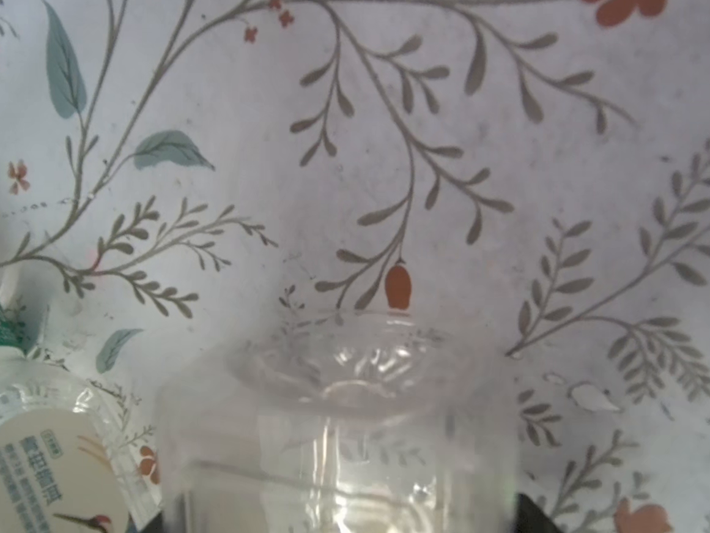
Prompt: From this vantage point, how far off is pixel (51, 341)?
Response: about 14.5 centimeters

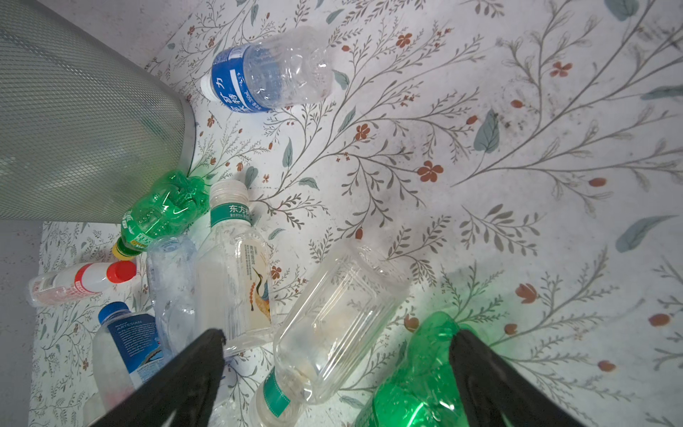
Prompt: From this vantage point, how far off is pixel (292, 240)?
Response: about 25.7 centimeters

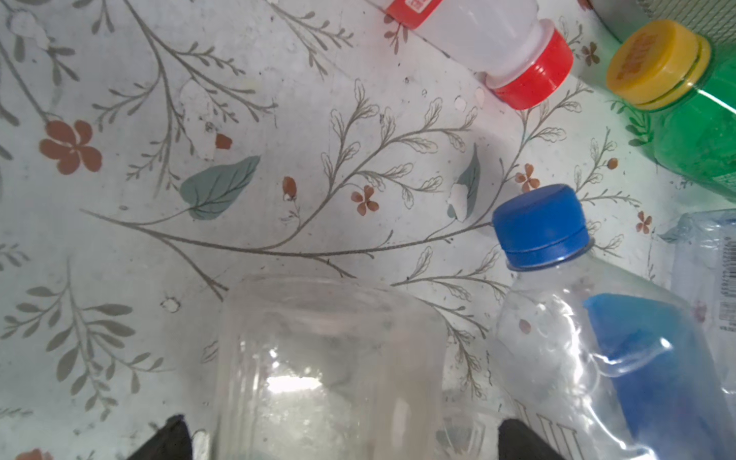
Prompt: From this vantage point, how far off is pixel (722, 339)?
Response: about 17.0 centimeters

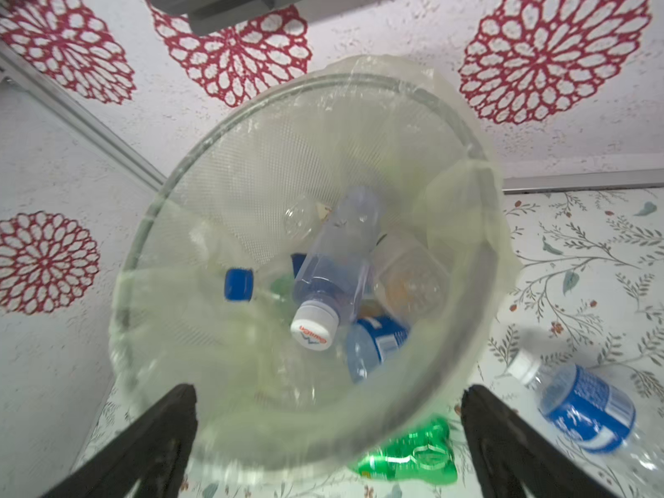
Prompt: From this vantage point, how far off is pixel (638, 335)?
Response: about 31.5 centimeters

